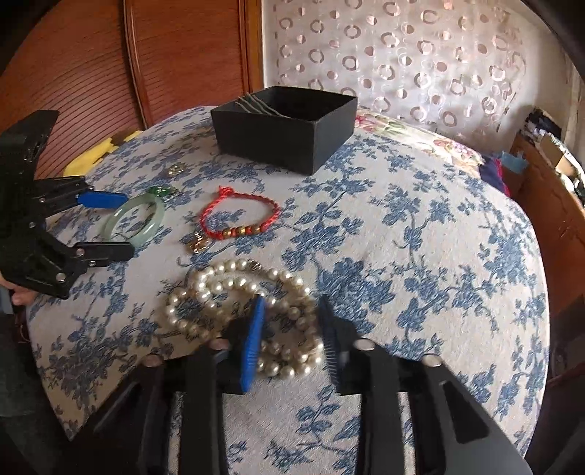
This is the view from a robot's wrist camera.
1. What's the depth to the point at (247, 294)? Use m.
0.14 meters.
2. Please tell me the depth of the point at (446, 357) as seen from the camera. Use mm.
102 millimeters or so.
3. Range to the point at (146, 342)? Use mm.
Somewhere near 113 millimeters.
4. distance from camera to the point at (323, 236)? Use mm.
163 millimeters, roughly.
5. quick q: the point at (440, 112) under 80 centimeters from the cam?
No
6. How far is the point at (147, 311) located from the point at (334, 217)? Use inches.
6 inches or so.
